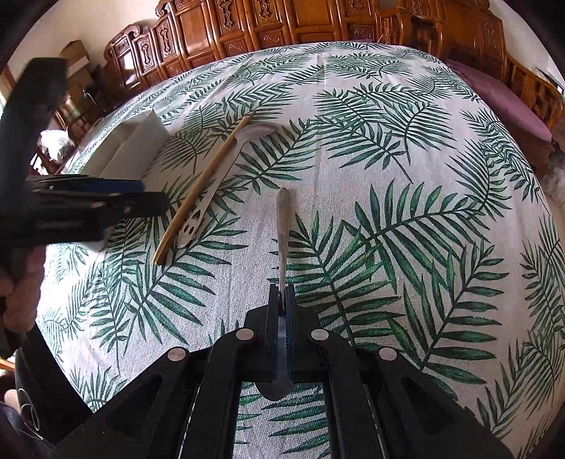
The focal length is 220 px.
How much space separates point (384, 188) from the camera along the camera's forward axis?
151mm

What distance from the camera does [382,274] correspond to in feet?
0.402

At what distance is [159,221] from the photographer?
0.186 meters

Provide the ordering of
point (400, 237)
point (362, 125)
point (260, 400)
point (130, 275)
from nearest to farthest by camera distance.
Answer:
point (260, 400) → point (400, 237) → point (130, 275) → point (362, 125)

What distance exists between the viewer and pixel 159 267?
161mm

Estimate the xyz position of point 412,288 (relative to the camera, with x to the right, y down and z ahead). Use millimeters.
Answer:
(81, 31, 113)

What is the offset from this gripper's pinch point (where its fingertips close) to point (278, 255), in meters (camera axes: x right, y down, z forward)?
(-0.003, -0.025, 0.013)

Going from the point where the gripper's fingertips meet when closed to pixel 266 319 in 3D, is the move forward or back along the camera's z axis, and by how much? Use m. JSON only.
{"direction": "back", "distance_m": 0.036}

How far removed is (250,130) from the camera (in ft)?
0.705

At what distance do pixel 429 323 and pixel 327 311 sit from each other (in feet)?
0.214

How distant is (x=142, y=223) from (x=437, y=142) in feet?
1.032

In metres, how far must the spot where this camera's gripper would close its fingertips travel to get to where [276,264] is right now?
0.023

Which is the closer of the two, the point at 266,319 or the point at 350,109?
the point at 266,319

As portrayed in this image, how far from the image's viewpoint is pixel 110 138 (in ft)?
0.831

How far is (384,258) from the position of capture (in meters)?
0.127

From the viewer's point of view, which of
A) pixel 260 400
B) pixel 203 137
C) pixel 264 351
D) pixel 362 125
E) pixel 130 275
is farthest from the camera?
pixel 203 137

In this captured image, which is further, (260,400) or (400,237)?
(400,237)

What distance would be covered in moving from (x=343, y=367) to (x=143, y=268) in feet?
0.582

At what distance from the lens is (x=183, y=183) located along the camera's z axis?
0.669 ft

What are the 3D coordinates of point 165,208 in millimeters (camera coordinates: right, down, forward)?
(-88, -22, 148)

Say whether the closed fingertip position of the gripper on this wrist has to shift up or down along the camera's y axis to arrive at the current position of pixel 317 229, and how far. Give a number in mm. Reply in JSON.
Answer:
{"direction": "up", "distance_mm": 42}

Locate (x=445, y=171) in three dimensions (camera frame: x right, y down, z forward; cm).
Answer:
(14.6, -6.0, 14.6)

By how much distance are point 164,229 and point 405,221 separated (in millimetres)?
199

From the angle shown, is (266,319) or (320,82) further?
(320,82)

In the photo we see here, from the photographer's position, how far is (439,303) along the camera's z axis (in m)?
0.104

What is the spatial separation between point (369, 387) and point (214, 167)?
0.692 feet

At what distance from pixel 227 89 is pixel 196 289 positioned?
13.58 inches
